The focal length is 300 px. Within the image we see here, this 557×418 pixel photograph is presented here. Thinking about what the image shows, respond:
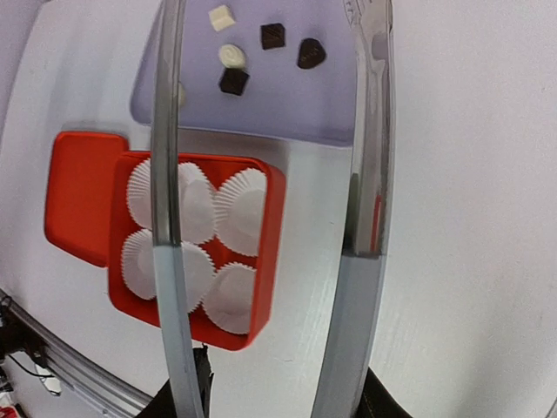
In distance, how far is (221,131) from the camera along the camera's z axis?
32.3 cm

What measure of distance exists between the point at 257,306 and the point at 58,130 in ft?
1.454

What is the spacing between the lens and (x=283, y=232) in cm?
30.9

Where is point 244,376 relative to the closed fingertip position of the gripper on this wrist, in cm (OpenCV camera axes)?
(-3.4, 15.1, 23.1)

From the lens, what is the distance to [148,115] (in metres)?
0.351

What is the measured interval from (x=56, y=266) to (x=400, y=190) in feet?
1.752

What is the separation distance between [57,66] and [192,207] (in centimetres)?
43.4

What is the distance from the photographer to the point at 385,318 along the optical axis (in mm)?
280

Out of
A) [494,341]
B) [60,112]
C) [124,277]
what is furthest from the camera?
[60,112]

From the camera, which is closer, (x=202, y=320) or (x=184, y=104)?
(x=202, y=320)

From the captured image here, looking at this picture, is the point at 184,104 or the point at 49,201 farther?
the point at 49,201

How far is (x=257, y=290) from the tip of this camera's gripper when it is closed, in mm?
172

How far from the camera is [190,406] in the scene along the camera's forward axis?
6.3 cm

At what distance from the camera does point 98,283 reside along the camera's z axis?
0.387 m

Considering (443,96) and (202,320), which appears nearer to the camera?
(443,96)

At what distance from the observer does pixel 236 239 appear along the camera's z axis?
300 mm

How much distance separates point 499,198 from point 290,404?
330mm

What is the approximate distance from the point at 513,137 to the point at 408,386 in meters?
0.294

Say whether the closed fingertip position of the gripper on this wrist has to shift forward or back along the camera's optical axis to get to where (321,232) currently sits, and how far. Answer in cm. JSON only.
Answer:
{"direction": "forward", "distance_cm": 20.4}

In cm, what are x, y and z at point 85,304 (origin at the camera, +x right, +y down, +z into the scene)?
(-29.8, 15.1, 39.9)

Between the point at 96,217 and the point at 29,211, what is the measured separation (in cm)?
22.1

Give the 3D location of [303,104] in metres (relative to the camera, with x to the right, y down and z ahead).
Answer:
(0.032, -0.110, 0.297)

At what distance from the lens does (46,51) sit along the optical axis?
1.436 ft

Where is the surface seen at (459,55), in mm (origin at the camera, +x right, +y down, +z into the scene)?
(203, -167, 250)

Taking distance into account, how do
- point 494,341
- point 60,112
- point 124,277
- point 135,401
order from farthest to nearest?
point 60,112, point 135,401, point 124,277, point 494,341

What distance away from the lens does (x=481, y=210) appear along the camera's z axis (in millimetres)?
251

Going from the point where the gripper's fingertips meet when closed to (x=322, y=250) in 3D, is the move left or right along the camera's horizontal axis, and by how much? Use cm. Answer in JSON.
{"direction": "right", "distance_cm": 5.1}
